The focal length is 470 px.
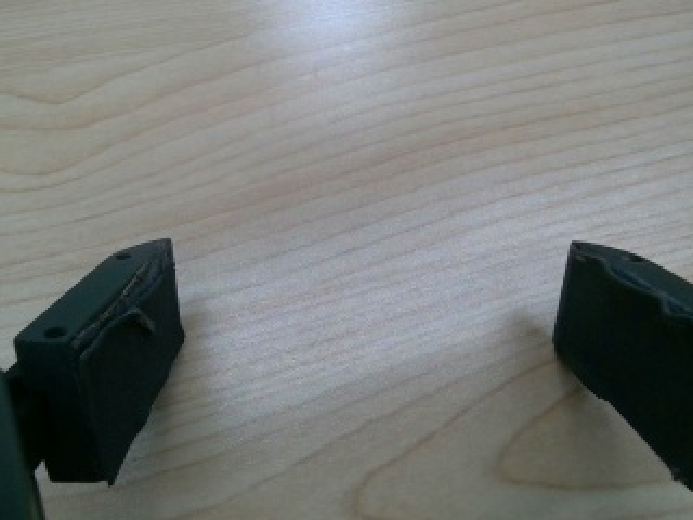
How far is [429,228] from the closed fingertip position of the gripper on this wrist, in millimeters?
19

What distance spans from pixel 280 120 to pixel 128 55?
0.175ft

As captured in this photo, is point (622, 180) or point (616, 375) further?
point (622, 180)

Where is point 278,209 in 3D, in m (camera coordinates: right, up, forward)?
(-0.017, 0.013, 0.116)

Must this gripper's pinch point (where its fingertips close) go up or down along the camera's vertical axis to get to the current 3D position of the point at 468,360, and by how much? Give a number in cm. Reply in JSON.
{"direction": "down", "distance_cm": 1.9}

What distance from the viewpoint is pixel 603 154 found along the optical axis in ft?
0.41

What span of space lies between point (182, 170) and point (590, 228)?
10.2cm

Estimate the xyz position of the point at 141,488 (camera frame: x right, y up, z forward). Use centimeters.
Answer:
(-3.9, -4.4, 8.7)

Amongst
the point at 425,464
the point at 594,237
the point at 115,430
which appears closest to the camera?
the point at 115,430

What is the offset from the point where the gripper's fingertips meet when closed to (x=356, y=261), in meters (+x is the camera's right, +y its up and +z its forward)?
(-0.002, 0.002, -0.002)

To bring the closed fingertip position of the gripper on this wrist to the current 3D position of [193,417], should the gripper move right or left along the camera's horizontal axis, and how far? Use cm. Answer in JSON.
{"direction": "left", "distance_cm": 3.5}

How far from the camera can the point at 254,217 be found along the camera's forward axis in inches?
4.49

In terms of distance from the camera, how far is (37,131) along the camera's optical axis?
0.12 m

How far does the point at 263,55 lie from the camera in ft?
0.45

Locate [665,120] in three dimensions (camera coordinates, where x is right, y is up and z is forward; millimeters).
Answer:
(87, 38, 133)

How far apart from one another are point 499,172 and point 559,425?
2.44 inches

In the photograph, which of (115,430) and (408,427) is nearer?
(115,430)

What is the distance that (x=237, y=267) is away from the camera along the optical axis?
10.8 cm

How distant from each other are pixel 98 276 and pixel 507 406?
81mm

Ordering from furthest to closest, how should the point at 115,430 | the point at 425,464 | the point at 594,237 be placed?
the point at 594,237
the point at 425,464
the point at 115,430

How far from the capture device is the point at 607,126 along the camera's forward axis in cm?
13.1

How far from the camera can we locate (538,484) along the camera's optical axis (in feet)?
0.30

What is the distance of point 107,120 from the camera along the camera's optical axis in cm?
12.5

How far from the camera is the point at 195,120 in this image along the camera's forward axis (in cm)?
12.7

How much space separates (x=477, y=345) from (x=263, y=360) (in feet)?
0.15

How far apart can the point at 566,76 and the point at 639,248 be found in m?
0.06

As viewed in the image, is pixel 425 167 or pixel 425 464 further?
pixel 425 167
